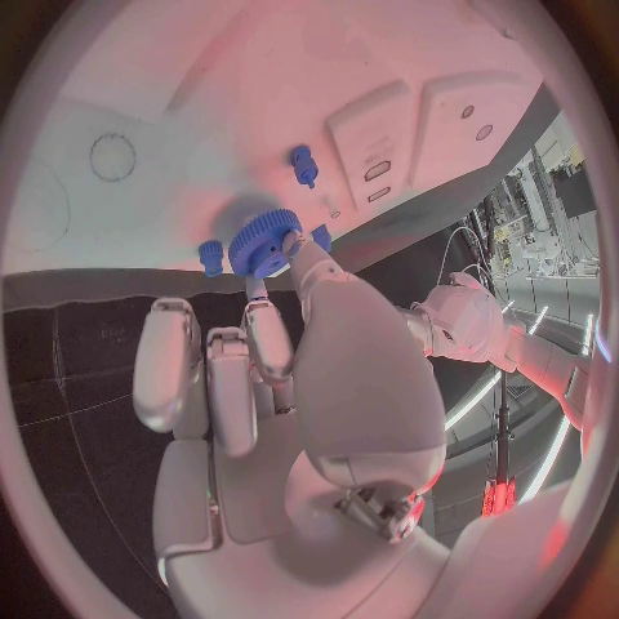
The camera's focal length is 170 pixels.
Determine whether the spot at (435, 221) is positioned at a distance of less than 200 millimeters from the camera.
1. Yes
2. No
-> 2
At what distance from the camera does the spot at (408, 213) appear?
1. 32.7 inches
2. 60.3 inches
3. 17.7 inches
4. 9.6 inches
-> 4
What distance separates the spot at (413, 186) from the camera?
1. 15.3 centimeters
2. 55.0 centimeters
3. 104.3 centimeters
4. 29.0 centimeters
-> 1
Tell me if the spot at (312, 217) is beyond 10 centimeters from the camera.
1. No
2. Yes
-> 2
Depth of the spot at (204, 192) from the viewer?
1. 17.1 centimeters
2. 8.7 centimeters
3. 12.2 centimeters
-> 2
